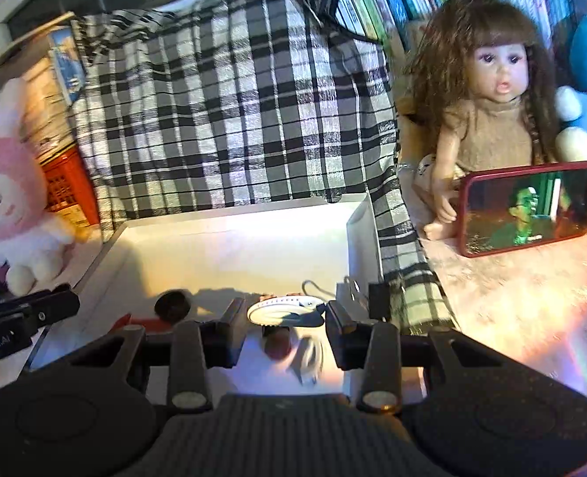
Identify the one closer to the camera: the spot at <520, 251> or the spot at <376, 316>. The spot at <376, 316>
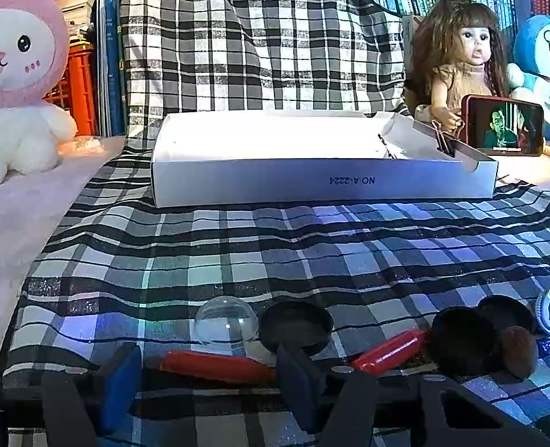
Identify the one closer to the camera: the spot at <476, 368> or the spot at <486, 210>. The spot at <476, 368>
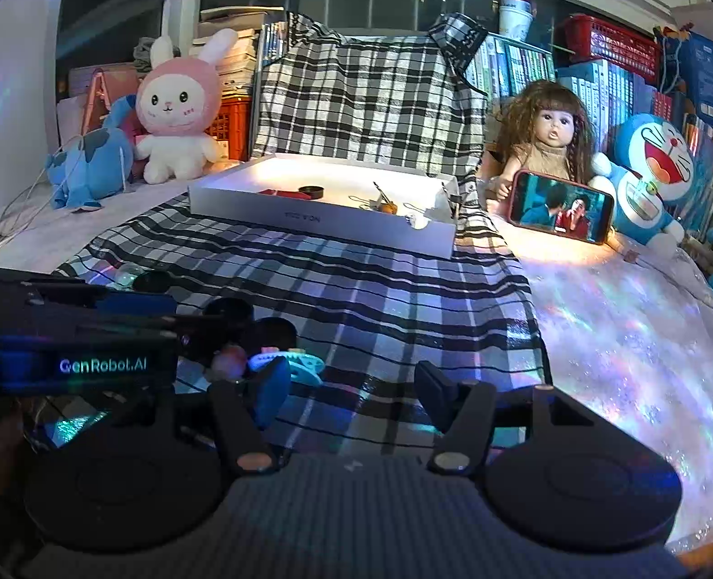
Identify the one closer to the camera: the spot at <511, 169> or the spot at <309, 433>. The spot at <309, 433>
